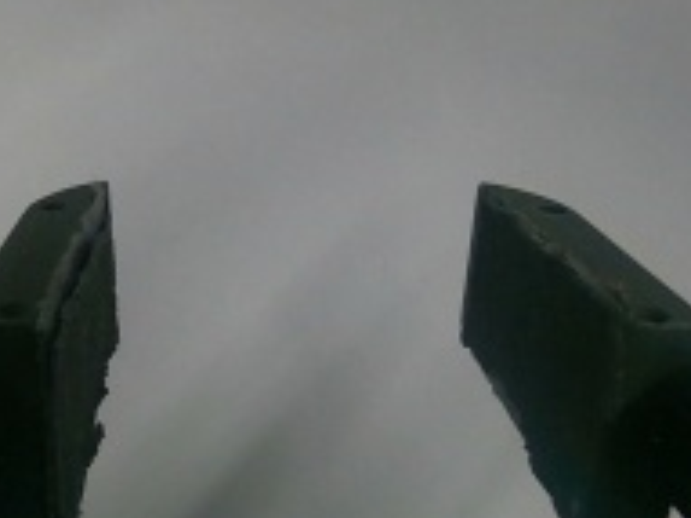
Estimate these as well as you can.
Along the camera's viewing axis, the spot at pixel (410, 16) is 8 inches out.
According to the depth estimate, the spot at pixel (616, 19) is 9 inches from the camera.
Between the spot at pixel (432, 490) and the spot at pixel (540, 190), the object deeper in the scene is the spot at pixel (540, 190).
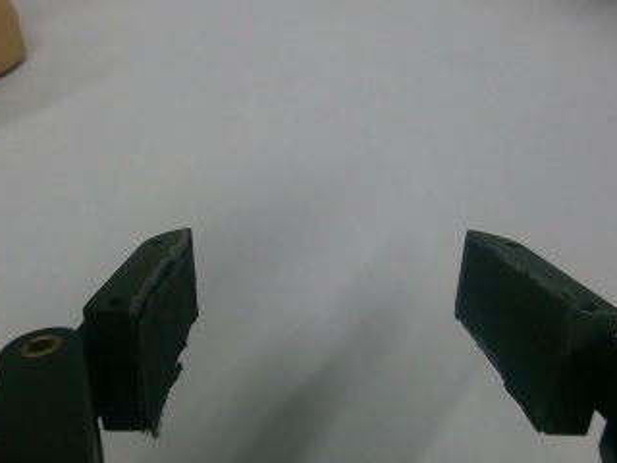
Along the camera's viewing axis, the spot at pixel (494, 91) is 9 inches out.
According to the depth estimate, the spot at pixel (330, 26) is 10 inches from the camera.
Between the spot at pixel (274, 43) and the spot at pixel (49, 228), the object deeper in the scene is the spot at pixel (274, 43).
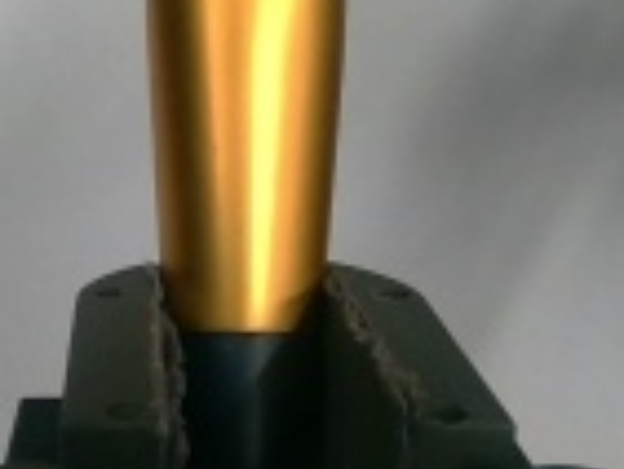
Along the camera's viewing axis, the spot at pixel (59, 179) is 10 inches out.
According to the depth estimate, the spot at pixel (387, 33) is 12 inches from the camera.
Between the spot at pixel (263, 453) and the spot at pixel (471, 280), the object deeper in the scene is the spot at pixel (471, 280).
